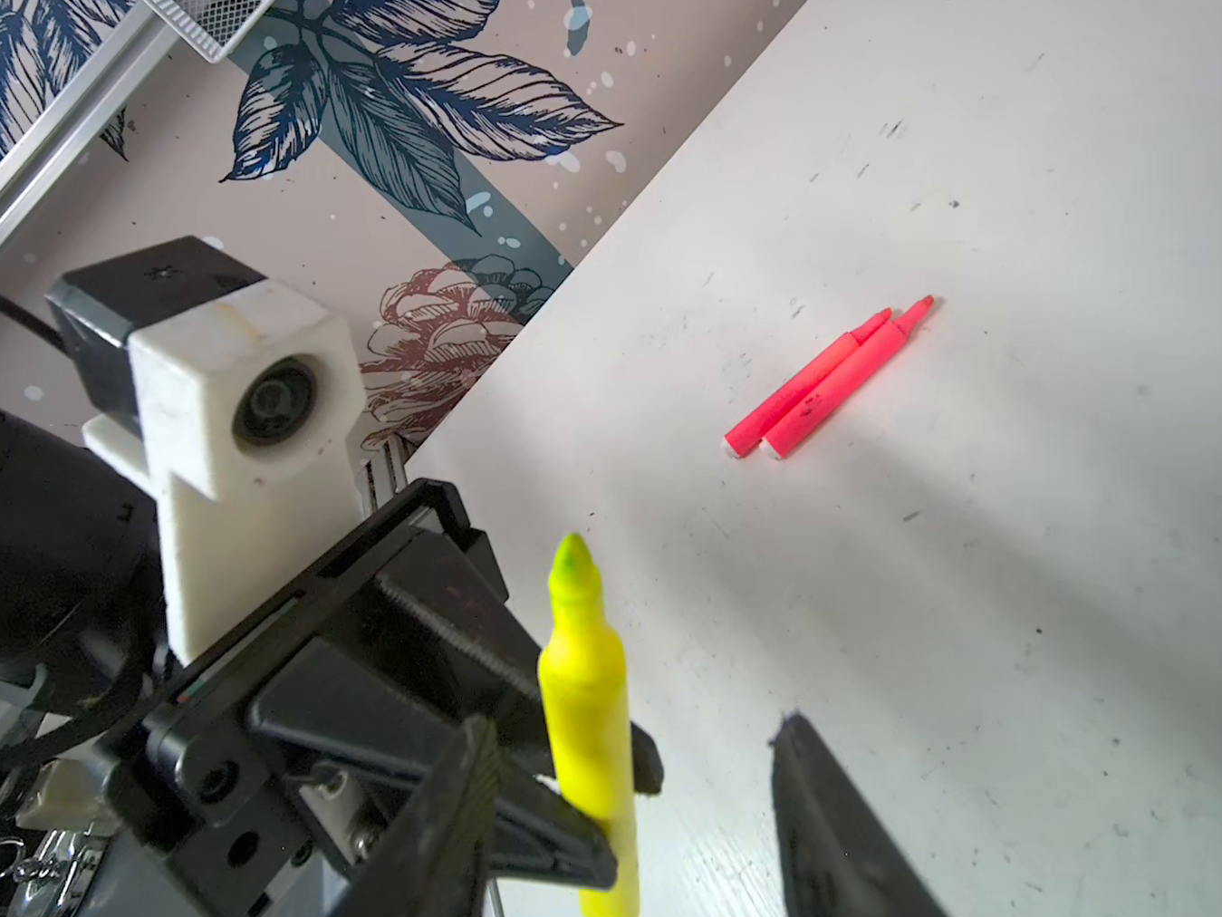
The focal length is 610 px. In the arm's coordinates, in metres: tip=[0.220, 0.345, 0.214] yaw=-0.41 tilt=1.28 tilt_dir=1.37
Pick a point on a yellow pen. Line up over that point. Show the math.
Yellow pen: at (585, 693)
Where the gripper would land: (950, 889)
Gap right in the picture ≈ -0.009 m
Gap up in the picture ≈ 0.009 m
Picture right, in the arm's axes = (cos(yaw), sin(yaw)) = (cos(-0.41), sin(-0.41)) = (0.917, -0.399)
Picture up, in the arm's axes = (-sin(yaw), cos(yaw)) = (0.399, 0.917)
Move = gap right * picture right + gap up * picture up = -0.009 * (0.917, -0.399) + 0.009 * (0.399, 0.917) = (-0.005, 0.012) m
Goal = tip + move = (0.220, 0.345) + (-0.005, 0.012) = (0.215, 0.357) m
Distance to move = sqrt((-0.005)^2 + 0.012^2) = 0.013 m
Lined up before the move (within 0.02 m)? 0.013 < 0.02, so yes
